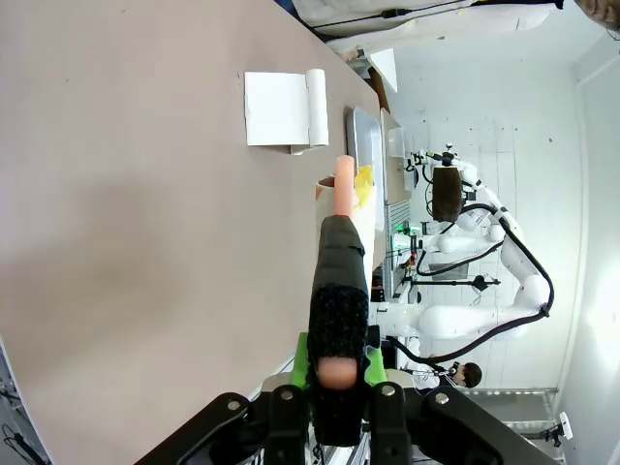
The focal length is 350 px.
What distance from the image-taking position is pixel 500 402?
3.462 m

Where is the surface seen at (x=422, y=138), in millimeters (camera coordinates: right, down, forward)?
(1242, -1099, 3640)

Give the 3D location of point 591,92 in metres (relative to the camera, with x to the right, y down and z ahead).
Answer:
(2.795, -1.443, 2.458)

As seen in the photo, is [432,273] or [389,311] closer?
[389,311]

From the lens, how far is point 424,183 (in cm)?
332.8

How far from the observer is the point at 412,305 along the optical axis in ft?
3.697

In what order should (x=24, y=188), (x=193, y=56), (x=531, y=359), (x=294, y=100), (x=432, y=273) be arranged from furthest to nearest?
(x=531, y=359) → (x=432, y=273) → (x=294, y=100) → (x=193, y=56) → (x=24, y=188)

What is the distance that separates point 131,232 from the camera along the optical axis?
11.11 inches

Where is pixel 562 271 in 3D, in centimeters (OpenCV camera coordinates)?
(271.7, 36.7, 309.4)

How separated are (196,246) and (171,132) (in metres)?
0.123

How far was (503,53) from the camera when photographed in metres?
3.027

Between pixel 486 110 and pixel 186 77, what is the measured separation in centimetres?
379.0

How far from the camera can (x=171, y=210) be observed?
329mm

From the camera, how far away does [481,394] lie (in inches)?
143.57

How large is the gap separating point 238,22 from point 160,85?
0.190m

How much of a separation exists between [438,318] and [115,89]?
1.015 meters

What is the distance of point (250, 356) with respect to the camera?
1.498ft

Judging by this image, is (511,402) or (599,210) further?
(511,402)

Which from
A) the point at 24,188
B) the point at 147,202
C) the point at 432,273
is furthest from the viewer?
the point at 432,273

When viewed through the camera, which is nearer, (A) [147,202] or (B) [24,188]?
(B) [24,188]

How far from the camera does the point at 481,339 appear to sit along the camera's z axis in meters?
0.946

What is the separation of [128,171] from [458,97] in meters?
3.894

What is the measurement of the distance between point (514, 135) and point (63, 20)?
155.12 inches
